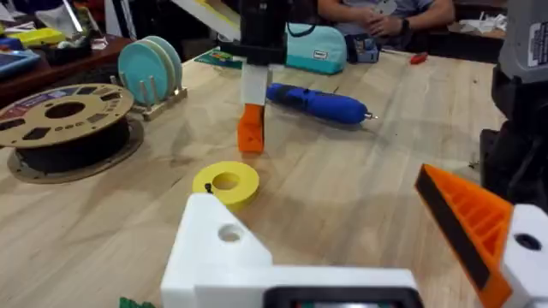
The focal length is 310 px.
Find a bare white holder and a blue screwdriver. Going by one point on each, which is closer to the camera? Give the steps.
Bare white holder: at (224, 248), depth ≈ 12.4 cm
Blue screwdriver: at (317, 102), depth ≈ 56.7 cm
Comparison: 12.4 < 56.7
Closer to the camera: bare white holder
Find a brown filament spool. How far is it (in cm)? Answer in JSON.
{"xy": [63, 120], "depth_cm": 45.6}
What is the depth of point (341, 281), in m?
0.101
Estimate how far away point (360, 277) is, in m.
0.102
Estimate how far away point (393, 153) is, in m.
0.492
